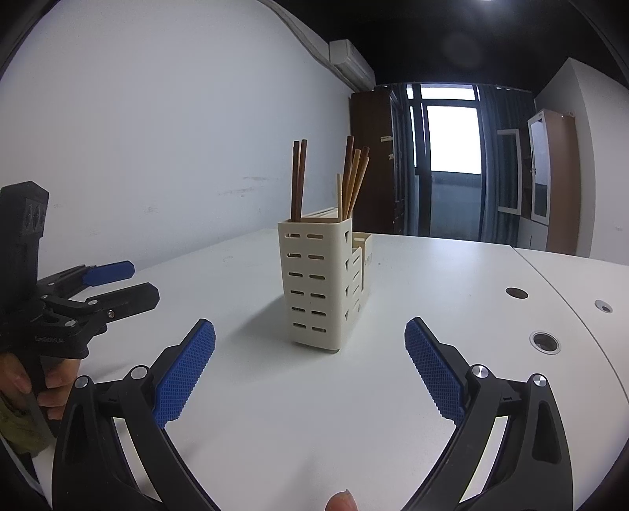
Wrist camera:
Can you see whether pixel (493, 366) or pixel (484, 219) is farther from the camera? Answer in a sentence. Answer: The farther one is pixel (484, 219).
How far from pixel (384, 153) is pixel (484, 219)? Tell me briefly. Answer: Straight line: 166 centimetres.
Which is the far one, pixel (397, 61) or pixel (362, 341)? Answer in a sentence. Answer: I'd go with pixel (397, 61).
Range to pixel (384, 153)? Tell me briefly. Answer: Close to 208 centimetres.
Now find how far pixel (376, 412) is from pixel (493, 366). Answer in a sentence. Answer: The distance is about 16 centimetres.
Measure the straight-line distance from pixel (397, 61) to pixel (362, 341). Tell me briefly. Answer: roughly 322 centimetres
